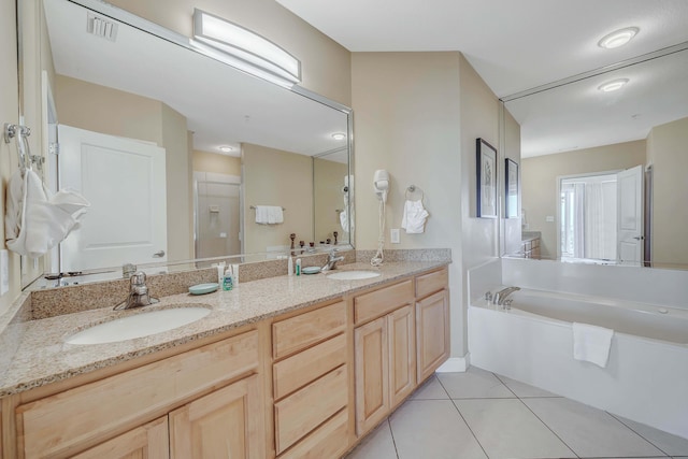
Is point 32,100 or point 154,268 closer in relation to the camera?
point 32,100

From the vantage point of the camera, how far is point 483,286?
253 centimetres

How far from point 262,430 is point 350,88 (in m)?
2.27

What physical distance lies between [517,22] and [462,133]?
742 millimetres

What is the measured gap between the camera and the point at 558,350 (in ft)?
6.39

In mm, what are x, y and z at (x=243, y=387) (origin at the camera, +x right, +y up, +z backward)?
(-339, -533, -967)

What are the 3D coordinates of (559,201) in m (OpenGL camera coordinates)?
(2.14, 0.28, -2.85)

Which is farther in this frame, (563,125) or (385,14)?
(563,125)

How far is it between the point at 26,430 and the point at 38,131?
3.21ft

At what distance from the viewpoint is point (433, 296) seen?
2.04m

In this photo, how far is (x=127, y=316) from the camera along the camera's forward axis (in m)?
1.04

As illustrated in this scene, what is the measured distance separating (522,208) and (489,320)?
1460 millimetres

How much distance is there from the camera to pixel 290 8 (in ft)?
5.99

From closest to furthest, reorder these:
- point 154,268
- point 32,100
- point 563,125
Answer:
point 32,100
point 154,268
point 563,125

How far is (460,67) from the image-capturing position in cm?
222

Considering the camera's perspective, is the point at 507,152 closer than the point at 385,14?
No

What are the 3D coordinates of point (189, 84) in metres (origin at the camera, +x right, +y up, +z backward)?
(-0.77, 0.73, -1.43)

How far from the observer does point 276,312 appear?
106 centimetres

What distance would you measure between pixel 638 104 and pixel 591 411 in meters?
2.47

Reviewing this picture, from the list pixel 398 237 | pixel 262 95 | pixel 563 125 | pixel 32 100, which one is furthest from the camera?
pixel 563 125

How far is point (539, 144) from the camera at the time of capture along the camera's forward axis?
304 cm

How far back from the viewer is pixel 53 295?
1020 mm

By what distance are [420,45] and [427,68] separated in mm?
165
